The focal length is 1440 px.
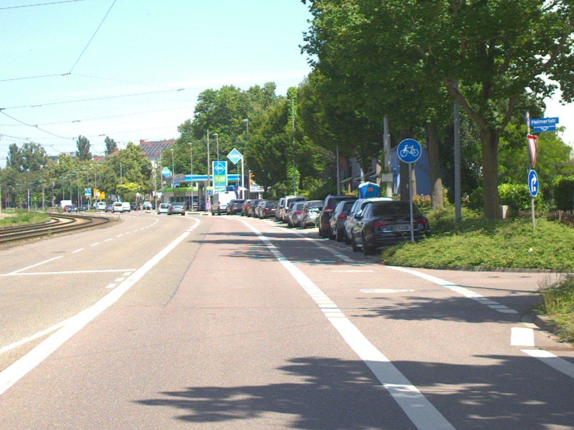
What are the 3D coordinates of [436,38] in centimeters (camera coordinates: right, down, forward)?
(349, -411, 3384)

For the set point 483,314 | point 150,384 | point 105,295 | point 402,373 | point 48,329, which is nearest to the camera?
point 150,384

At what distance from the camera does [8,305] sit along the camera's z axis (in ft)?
69.5

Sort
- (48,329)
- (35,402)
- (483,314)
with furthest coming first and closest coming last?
(483,314) > (48,329) > (35,402)

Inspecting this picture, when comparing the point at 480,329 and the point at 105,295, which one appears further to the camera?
the point at 105,295

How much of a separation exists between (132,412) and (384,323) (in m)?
8.27

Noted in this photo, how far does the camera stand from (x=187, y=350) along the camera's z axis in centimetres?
1459

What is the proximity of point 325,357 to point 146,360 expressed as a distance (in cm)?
178

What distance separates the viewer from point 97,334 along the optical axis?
16194 millimetres

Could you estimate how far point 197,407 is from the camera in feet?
35.0

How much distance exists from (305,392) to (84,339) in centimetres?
473

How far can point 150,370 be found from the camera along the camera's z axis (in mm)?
12930

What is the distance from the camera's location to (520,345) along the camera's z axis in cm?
1582

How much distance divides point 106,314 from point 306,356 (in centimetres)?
543

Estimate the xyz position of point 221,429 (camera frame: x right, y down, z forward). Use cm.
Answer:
(-44, 143, 964)

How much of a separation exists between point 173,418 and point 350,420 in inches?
49.0

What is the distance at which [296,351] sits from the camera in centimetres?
1469

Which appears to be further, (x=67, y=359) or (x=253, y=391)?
(x=67, y=359)

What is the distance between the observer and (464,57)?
116 feet

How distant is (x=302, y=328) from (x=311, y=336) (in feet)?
3.31

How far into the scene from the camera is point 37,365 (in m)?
13.2

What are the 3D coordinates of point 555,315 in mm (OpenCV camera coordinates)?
(3372, 1257, 18205)
